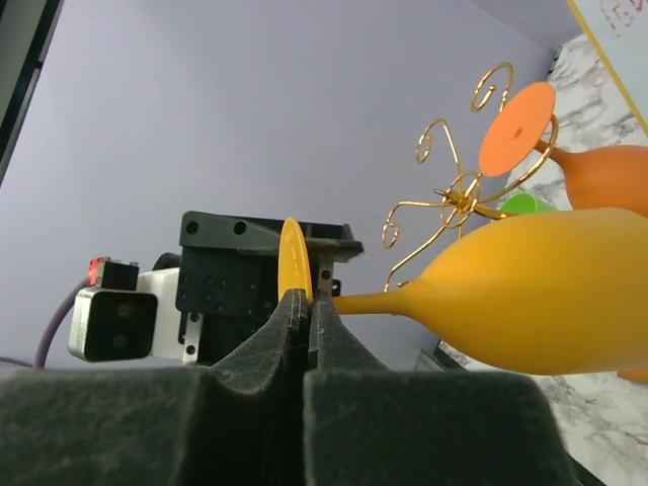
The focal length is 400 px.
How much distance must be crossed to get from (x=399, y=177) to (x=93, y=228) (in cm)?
61.4

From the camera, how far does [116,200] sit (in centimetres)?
74.1

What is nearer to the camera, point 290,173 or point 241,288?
point 241,288

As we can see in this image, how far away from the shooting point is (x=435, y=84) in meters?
0.843

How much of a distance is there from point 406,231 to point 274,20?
0.499m

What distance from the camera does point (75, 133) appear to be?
2.335 ft

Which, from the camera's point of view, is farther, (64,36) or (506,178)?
(506,178)

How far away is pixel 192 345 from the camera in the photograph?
24.4 cm

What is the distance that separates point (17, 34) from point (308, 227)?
2.583 meters

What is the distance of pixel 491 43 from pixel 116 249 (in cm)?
89.0

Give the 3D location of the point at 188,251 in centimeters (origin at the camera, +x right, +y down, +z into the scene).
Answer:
(-8.3, 0.3, 23.8)

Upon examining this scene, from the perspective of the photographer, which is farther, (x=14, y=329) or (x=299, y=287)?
(x=14, y=329)

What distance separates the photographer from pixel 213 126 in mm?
759

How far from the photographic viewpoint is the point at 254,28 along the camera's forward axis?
753mm

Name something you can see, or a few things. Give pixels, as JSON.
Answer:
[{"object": "yellow opaque wine glass", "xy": [547, 295]}, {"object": "orange glass", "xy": [608, 172]}]

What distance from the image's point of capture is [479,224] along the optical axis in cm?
88.8

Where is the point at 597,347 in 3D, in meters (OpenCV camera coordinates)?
(0.102, 0.038, 0.147)

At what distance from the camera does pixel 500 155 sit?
0.993 ft
